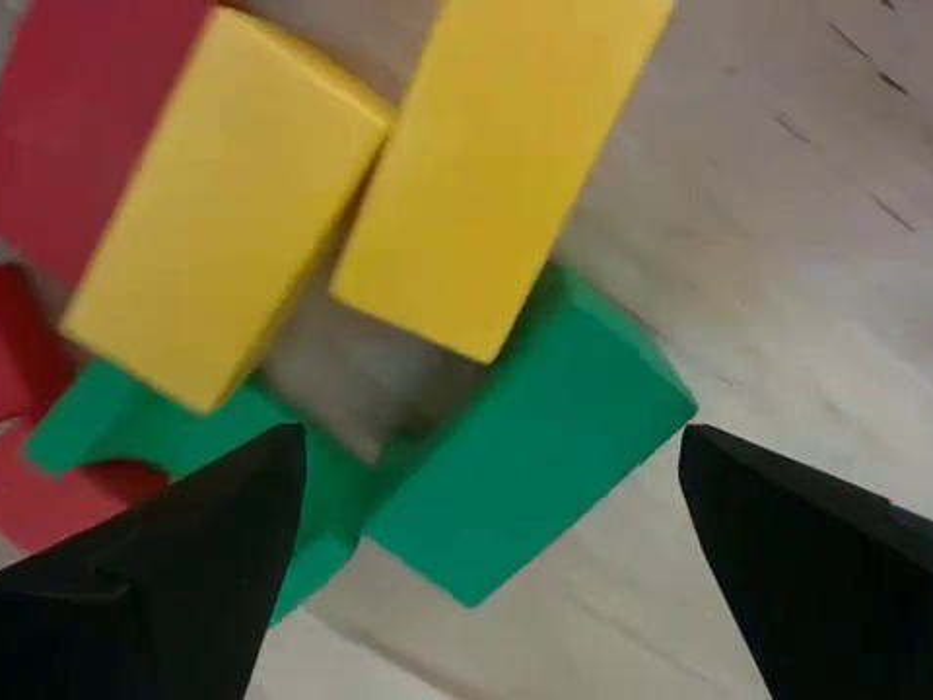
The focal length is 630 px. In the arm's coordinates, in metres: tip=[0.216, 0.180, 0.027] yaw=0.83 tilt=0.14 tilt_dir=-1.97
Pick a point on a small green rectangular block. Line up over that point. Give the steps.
Small green rectangular block: pixel (533, 457)
Where the gripper would land: (510, 436)
Error right in the image ≈ 0.005 m
Error up in the image ≈ -0.004 m
Image right, in the arm's axes = (cos(yaw), sin(yaw)) = (cos(0.83), sin(0.83)) = (0.675, 0.738)
Image up, in the arm's axes = (-sin(yaw), cos(yaw)) = (-0.738, 0.675)
Move = error right · image right + error up · image up = 0.005 · (0.675, 0.738) + (-0.004) · (-0.738, 0.675) = (0.006, 0.001) m
Target = tip + move = (0.216, 0.180) + (0.006, 0.001) = (0.222, 0.181) m
Length of the move = √(0.006² + 0.001²) = 0.006 m
Lined up before the move (within 0.02 m)? 0.006 < 0.02, so yes
